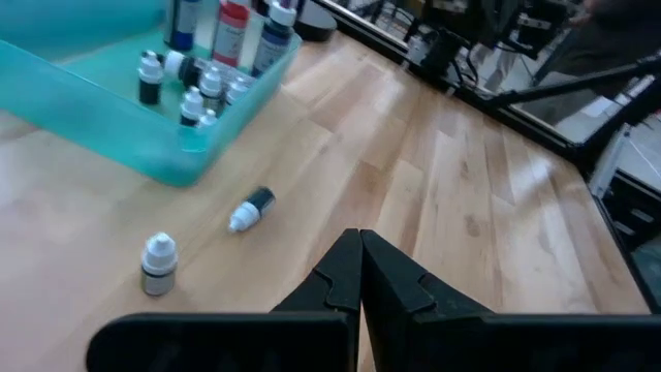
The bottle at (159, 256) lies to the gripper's left.
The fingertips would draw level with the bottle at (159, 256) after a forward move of 6.8 cm.
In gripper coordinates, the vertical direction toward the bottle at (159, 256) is down.
